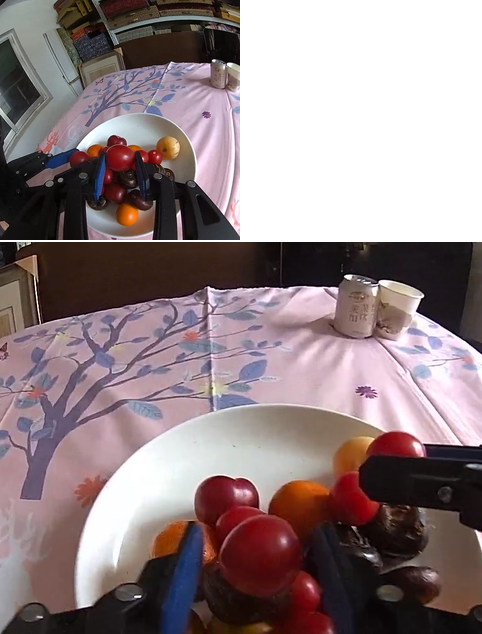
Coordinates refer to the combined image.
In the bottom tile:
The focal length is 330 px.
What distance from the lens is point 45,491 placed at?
245 millimetres

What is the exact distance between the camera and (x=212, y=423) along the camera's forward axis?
10.24 inches

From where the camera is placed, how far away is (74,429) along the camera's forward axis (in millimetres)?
304

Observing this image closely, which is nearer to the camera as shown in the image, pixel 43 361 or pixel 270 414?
pixel 270 414

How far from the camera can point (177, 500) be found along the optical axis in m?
0.230

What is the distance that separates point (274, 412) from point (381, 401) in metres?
0.150

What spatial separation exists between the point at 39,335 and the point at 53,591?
46.6 cm

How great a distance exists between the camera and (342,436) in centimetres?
26.1

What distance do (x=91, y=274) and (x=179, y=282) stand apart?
0.316 metres

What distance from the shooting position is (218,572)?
138 millimetres

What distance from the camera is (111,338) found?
0.464m

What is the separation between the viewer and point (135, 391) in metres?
0.357

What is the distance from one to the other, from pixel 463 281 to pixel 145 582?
1.720m

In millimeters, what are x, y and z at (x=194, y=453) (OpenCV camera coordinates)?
(-35, 12, 249)

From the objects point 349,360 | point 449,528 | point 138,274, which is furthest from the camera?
point 138,274

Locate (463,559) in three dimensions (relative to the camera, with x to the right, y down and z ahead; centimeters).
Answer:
(14.6, 8.0, 17.2)

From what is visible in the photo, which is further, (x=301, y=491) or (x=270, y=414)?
(x=270, y=414)

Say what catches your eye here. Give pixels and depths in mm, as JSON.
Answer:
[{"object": "paper cup", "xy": [396, 308], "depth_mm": 438}, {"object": "table", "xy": [114, 439], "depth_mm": 292}, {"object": "red tomato", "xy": [260, 554], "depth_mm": 105}, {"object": "white plate", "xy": [210, 439], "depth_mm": 257}]
